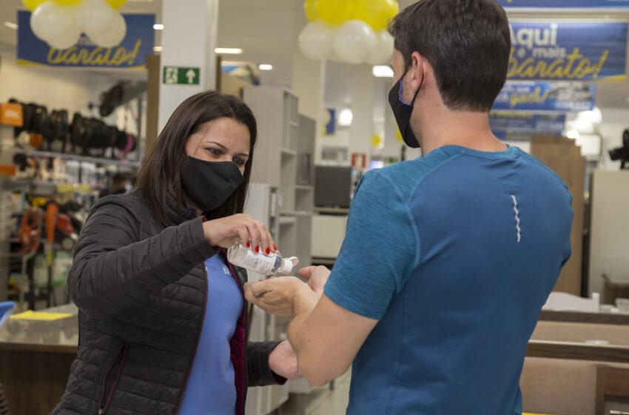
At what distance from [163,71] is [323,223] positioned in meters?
4.35

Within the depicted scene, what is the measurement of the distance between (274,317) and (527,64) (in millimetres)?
4908

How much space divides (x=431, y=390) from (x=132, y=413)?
82 centimetres

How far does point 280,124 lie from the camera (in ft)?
22.2

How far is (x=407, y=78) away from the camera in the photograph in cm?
143

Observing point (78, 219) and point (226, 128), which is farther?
point (78, 219)

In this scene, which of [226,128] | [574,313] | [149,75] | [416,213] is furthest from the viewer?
[149,75]

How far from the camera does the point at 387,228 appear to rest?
1.27 meters

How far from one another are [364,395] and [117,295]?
23.8 inches

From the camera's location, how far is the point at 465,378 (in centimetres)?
134

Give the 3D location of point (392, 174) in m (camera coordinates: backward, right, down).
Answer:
(-1.31, 0.13, -0.05)

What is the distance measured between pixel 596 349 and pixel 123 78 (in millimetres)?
15823

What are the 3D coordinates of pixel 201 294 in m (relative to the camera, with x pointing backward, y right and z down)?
(-1.97, -0.28, 0.21)

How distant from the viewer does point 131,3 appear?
11430 millimetres

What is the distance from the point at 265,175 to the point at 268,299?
16.7 feet

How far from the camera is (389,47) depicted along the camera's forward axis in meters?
8.01

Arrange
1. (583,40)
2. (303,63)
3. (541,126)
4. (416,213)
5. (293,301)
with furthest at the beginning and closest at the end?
(541,126) → (303,63) → (583,40) → (293,301) → (416,213)

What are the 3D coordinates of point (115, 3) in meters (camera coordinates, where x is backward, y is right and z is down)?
(-6.96, -1.72, -1.76)

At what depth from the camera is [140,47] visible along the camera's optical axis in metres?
10.7

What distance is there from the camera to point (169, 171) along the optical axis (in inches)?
82.8

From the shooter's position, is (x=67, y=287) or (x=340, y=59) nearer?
(x=67, y=287)

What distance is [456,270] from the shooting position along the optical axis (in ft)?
4.25

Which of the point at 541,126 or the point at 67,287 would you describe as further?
the point at 541,126
